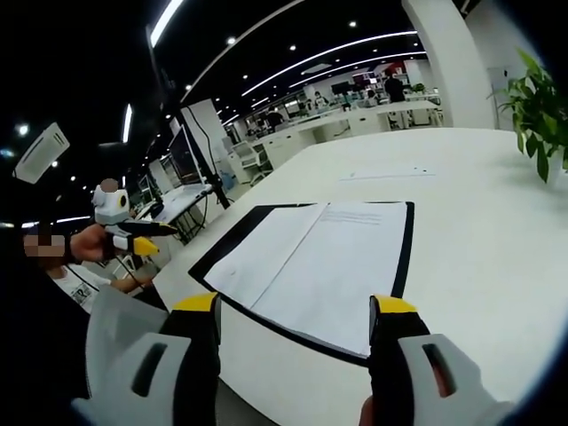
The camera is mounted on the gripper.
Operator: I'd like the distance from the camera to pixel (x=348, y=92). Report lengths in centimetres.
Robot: roughly 447.2 cm
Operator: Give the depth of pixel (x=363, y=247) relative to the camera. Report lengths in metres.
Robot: roughly 0.289 m
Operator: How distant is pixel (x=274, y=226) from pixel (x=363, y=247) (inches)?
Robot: roughly 9.6 in
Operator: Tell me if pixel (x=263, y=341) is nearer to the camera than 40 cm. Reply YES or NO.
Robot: YES
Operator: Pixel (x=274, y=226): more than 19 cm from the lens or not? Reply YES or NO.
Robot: YES
